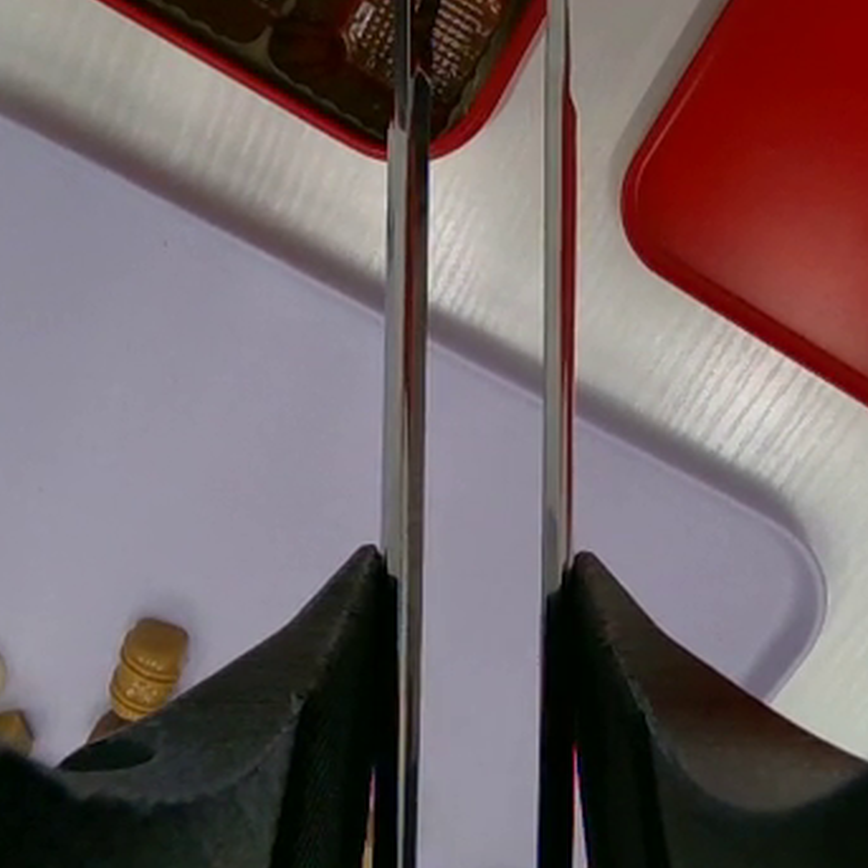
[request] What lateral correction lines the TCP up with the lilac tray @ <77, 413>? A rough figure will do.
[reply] Should be 0.12 m left.
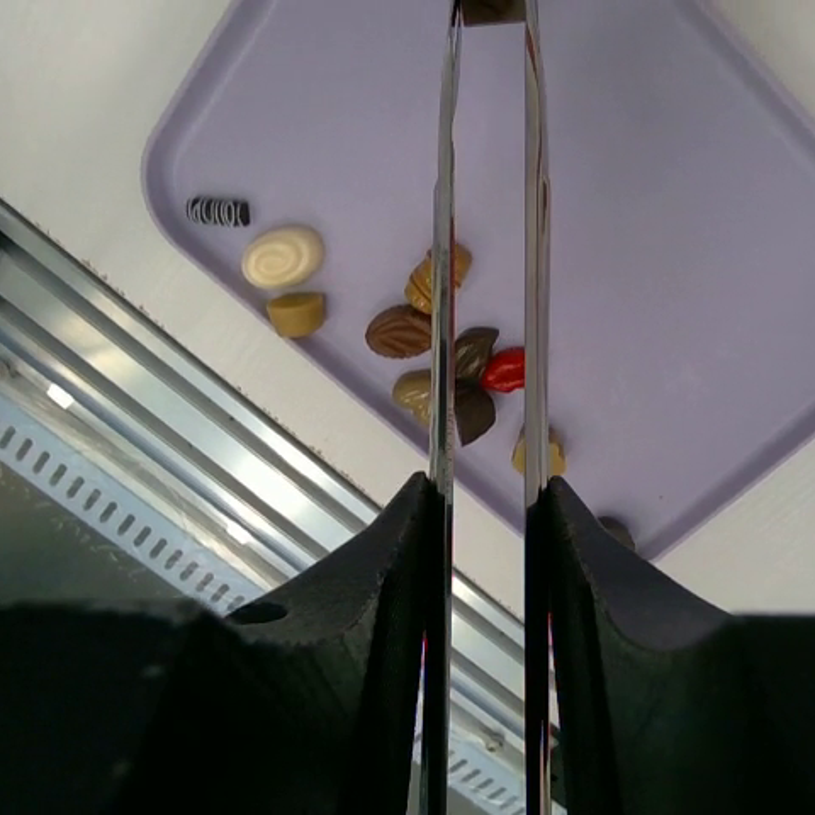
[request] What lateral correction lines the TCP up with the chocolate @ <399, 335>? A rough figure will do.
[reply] Should be 0.04 m left.
